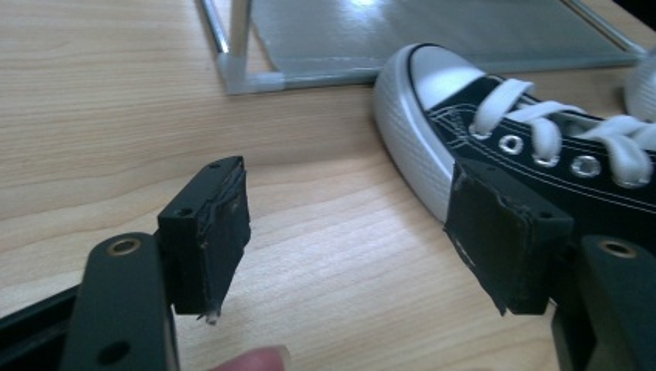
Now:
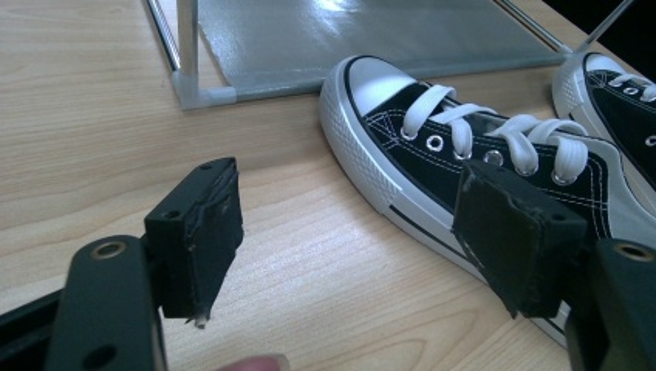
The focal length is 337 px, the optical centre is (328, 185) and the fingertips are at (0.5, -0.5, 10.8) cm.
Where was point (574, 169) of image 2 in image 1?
out of view
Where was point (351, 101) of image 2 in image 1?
[414, 92]
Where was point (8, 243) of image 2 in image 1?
[42, 228]
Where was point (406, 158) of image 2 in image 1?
[476, 160]
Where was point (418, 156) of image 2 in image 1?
[490, 159]
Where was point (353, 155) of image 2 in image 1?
[413, 153]
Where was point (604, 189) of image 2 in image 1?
out of view
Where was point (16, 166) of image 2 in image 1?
[54, 145]
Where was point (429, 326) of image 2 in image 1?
[497, 355]
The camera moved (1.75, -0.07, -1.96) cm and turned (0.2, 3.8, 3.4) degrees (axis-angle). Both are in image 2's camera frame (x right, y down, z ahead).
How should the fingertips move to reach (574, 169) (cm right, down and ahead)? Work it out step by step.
In image 1: out of view, so can't triangulate
Depth by eye ≈ 17.8 cm
Right of the camera ≈ 13.2 cm
Down from the camera ≈ -0.9 cm
Offset = (right, down, depth) − fingertips = (13.2, -0.9, 17.8) − (0.5, -0.5, 10.8) = (12.7, -0.4, 7.0) cm
Would the fingertips close on that exact spot? no
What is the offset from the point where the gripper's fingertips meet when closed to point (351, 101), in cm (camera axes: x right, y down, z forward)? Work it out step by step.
In image 1: (414, 92)
Lens distortion: small
Without the rotation = (414, 92) rotated by (-0.2, -3.8, -3.4) degrees = (385, 90)
Shift in x = 385 − 351 = 34 px
Pixels from centre = 385 − 328 = 57 px
Depth = (focal length × move right − pixels from centre × move ahead) ÷ shift = (337 × 1.75 − 57 × (-1.96)) ÷ 34 = (589.75 − (-111.72)) ÷ 34 = 701.47 ÷ 34 = 20.6 cm
Right of the camera = (x − centre x) × depth ÷ focal length = (351 − 328) × 20.6 ÷ 337 = 1.4 cm
Down from the camera = (y − centre y) × depth ÷ focal length = (101 − 185) × 20.6 ÷ 337 = -5.1 cm
Offset = (right, down, depth) − fingertips = (1.4, -5.1, 20.6) − (0.5, -0.5, 10.8) = (0.9, -4.6, 9.8) cm
Would the fingertips close on that exact spot? no
